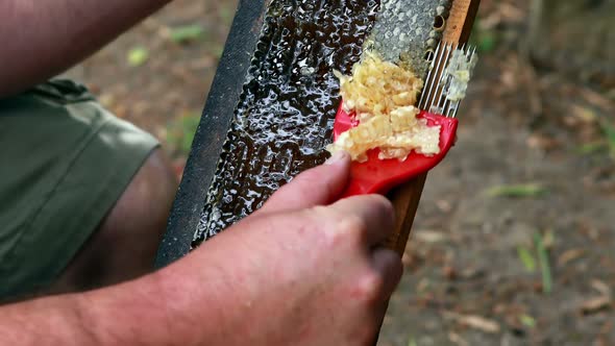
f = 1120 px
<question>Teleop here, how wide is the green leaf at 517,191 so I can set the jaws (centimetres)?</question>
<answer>The width across the green leaf at 517,191 works out to 1.3cm.</answer>
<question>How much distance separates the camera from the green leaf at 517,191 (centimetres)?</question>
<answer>The range from the camera to the green leaf at 517,191 is 124.5cm.</answer>
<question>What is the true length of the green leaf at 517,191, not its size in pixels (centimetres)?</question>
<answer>The estimate for the length of the green leaf at 517,191 is 6.6cm.</answer>
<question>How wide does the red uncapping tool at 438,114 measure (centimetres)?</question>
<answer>The red uncapping tool at 438,114 has a width of 6.6cm.</answer>
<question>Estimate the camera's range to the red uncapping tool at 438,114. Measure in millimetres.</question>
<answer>From where the picture was taken, the red uncapping tool at 438,114 is about 641mm away.</answer>
